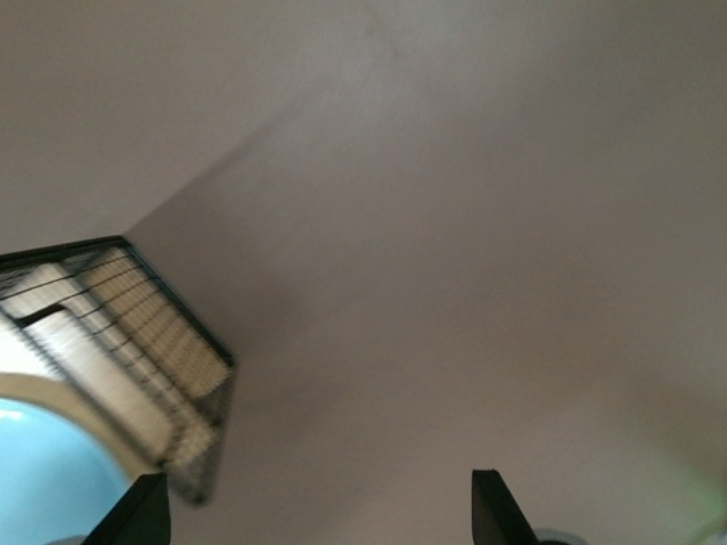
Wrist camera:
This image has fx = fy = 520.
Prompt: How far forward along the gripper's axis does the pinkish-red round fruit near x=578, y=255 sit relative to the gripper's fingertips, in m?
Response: Not in the image.

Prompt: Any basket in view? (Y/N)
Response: Y.

